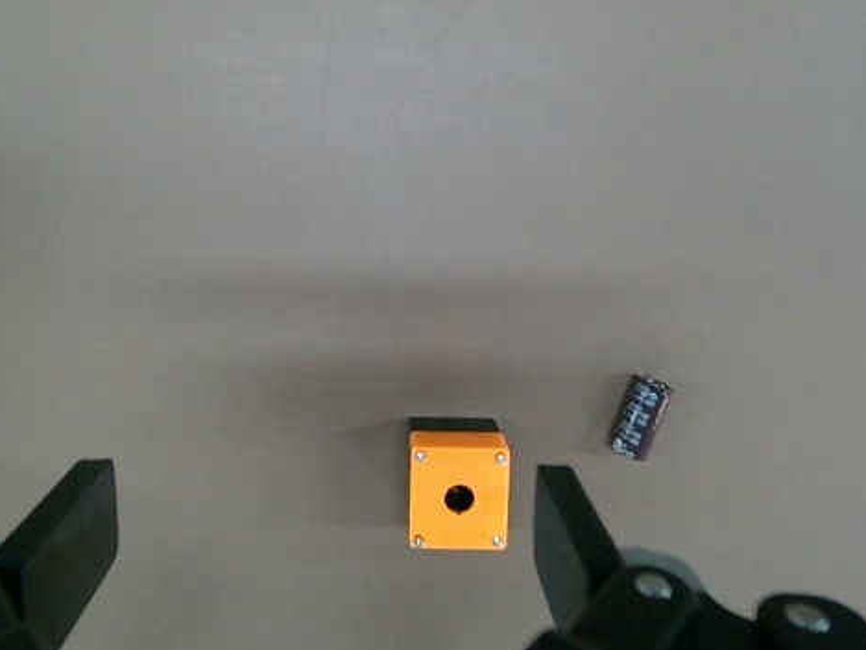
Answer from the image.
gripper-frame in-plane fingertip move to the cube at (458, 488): Right by 7.4cm; down by 18.4cm.
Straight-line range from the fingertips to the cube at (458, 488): 40.7cm.
